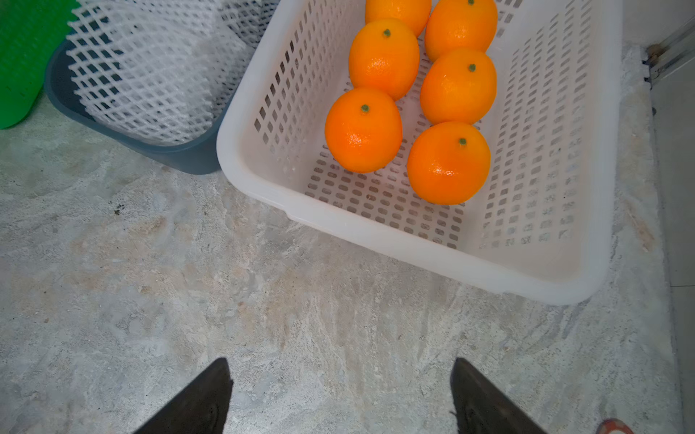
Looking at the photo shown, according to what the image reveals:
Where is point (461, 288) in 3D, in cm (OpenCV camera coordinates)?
(13.1, 5.7, 25.6)

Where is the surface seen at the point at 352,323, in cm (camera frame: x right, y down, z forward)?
(1.6, 8.6, 24.2)

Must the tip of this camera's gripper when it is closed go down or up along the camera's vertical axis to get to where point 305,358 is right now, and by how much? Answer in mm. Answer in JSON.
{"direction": "down", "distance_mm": 63}

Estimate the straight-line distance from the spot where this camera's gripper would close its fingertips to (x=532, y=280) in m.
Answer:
0.14

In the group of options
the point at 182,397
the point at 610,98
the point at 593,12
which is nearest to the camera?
the point at 182,397

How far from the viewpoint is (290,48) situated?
0.663 ft

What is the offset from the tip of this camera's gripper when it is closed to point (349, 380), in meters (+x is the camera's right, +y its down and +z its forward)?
(0.011, 0.081, 0.134)

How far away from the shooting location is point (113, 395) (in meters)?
0.22

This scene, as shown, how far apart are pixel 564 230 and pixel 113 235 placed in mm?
403

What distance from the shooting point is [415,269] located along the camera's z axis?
0.26 metres

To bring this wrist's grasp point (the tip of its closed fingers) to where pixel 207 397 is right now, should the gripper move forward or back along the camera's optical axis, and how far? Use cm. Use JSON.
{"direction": "back", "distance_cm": 1.9}

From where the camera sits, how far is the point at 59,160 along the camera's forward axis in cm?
26.6

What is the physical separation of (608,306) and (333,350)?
296mm

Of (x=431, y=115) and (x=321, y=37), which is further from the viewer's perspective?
(x=431, y=115)

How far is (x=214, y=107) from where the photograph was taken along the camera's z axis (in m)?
0.24

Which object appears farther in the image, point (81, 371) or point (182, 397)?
point (81, 371)

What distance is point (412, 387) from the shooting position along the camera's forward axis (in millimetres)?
231

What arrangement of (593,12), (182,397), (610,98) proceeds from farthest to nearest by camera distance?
(593,12)
(610,98)
(182,397)

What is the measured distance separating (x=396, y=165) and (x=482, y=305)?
165 mm

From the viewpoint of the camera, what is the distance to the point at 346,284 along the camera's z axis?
0.820 ft

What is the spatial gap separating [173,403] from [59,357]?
0.26 meters

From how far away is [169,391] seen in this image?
0.724ft

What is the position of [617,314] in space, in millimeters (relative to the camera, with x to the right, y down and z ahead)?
(298, 83, 258)

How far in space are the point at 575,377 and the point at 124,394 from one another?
428 mm

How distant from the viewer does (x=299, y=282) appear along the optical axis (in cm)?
24.8

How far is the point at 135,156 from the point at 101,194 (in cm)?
5.1
